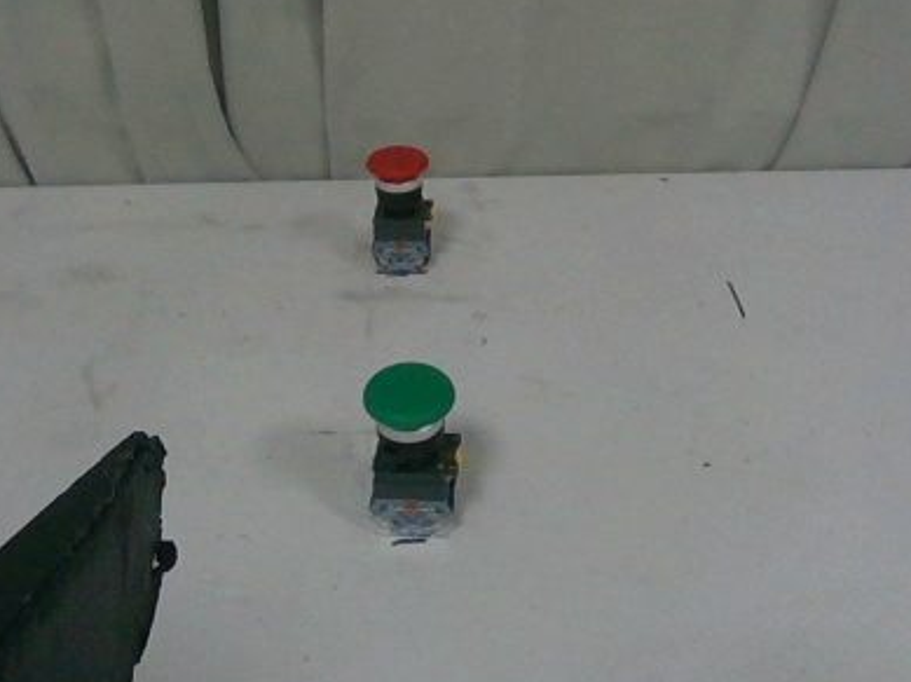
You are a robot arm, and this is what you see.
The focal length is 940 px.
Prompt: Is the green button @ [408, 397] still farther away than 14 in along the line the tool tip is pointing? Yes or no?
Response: No

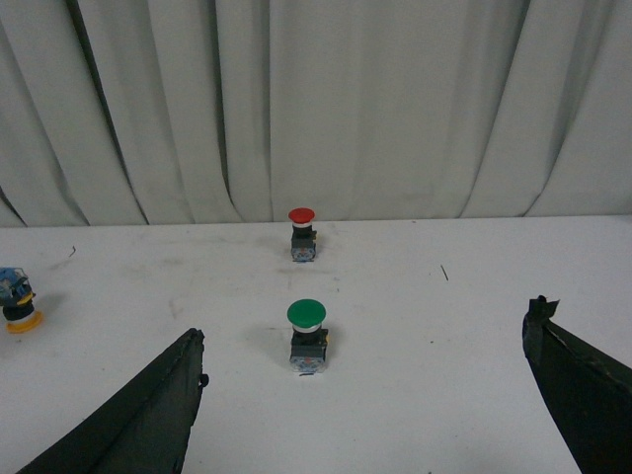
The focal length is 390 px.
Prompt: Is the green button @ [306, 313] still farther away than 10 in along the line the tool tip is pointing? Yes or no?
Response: No

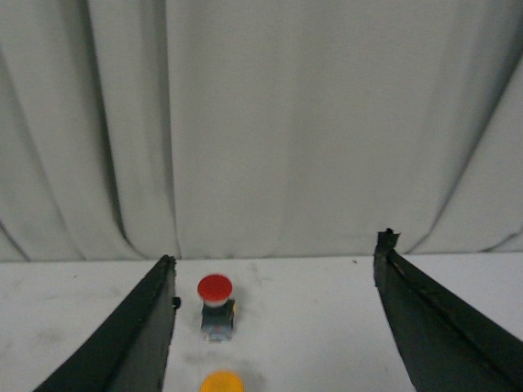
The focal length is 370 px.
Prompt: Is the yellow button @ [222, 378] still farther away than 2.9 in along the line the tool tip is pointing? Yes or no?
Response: Yes

